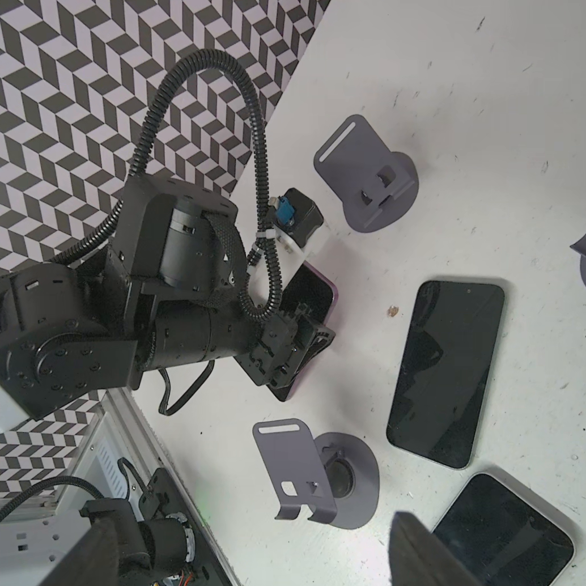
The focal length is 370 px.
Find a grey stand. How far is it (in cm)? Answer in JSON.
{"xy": [323, 473], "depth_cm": 30.5}
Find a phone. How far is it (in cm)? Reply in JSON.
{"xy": [455, 310], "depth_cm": 33.4}
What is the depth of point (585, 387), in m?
0.27
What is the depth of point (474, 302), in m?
0.33
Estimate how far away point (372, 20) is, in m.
0.48
